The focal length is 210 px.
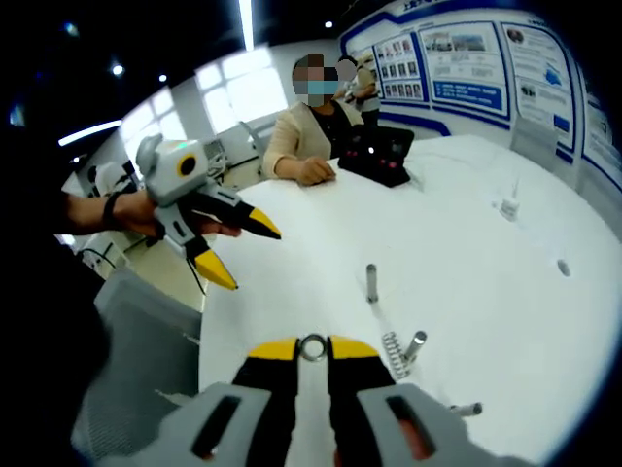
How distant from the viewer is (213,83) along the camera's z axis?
282.1cm

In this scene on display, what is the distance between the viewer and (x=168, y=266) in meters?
1.921

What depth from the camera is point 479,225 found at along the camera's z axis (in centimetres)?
27.8

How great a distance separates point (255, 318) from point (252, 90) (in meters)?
4.424

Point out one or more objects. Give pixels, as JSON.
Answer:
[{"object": "spring", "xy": [313, 344]}]

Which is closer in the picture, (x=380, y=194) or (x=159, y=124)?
(x=380, y=194)

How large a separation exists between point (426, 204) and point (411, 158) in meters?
0.280

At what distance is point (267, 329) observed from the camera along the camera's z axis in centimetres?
23.8

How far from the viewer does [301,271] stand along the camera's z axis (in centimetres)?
30.3

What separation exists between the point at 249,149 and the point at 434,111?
3.560 m

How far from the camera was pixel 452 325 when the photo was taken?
0.588 feet

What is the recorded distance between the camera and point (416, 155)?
565 mm

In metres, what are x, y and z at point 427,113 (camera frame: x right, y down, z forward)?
(1.545, -1.748, 2.080)

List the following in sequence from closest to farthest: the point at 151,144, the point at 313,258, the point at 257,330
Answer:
the point at 151,144
the point at 257,330
the point at 313,258

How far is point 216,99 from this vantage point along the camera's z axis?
3.058 metres

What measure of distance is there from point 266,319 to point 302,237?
0.165 metres

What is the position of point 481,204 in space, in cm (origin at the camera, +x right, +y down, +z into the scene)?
(35.0, -7.6, 31.7)

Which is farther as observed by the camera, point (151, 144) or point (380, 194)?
point (380, 194)
